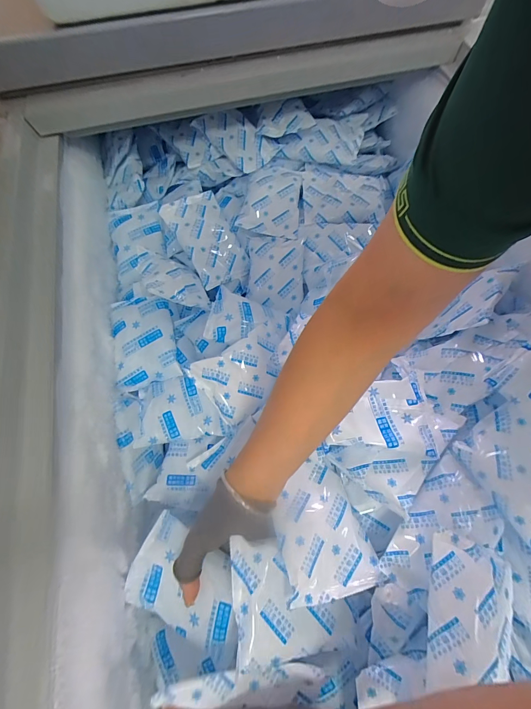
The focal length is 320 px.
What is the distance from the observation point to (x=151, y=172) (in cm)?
61.7

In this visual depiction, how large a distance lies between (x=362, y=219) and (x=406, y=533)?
47.2 centimetres

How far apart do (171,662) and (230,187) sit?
0.705m

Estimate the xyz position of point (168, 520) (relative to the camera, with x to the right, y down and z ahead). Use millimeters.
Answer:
(-108, 185, 355)

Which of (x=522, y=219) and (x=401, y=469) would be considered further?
(x=401, y=469)

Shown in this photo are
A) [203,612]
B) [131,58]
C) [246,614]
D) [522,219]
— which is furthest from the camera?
[131,58]

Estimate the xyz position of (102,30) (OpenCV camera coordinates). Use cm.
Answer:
(-21.3, -42.2, 41.5)

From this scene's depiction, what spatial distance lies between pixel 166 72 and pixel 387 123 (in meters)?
0.419

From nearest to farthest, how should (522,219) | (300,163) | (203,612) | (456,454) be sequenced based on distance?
(522,219) < (203,612) < (456,454) < (300,163)

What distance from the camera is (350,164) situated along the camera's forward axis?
0.578 metres

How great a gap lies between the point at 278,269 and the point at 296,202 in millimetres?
133

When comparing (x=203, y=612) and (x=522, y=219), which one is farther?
(x=203, y=612)

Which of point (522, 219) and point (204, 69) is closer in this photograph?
point (522, 219)

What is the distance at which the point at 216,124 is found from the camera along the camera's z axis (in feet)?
1.866

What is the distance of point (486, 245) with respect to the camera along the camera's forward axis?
0.180 meters

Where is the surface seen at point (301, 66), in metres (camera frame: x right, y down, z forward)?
(0.056, -0.450, 0.497)

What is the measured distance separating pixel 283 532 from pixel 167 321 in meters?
0.317

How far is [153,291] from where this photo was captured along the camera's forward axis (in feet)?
1.444

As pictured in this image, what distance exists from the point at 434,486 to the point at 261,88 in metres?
0.601

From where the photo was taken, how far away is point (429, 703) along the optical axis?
0.733 ft

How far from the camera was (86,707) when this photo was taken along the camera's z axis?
0.244 m

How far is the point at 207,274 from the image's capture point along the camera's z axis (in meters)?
0.523

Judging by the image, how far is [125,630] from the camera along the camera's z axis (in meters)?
0.332
